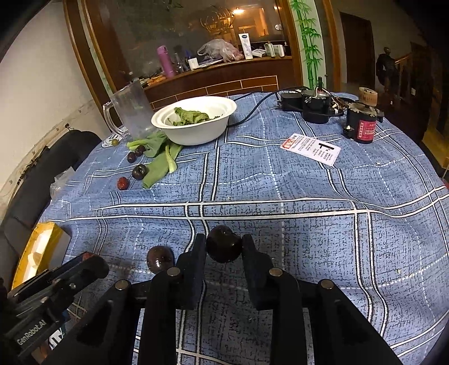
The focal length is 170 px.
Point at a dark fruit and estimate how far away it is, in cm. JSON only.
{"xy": [223, 245], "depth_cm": 11.5}
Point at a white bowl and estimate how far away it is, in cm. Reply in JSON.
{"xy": [200, 133], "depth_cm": 25.3}
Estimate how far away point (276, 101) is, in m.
0.358
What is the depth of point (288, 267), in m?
0.124
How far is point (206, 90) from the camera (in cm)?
85.1
